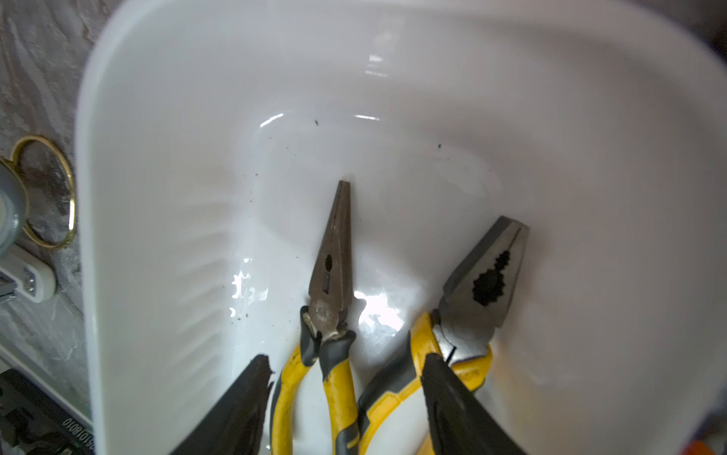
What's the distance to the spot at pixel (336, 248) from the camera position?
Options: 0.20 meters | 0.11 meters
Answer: 0.11 meters
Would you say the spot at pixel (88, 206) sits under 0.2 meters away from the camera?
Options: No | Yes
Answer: Yes
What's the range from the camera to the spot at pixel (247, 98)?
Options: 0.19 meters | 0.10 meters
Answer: 0.10 meters
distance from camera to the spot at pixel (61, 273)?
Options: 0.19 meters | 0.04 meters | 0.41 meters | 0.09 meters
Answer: 0.19 meters
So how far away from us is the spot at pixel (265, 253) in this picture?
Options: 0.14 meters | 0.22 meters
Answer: 0.14 meters
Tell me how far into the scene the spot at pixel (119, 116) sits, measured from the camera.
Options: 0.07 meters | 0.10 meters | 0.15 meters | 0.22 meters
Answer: 0.07 meters
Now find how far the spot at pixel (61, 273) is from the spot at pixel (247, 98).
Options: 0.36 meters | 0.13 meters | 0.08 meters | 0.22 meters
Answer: 0.22 meters
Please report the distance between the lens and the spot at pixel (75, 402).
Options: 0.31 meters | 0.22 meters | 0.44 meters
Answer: 0.22 meters
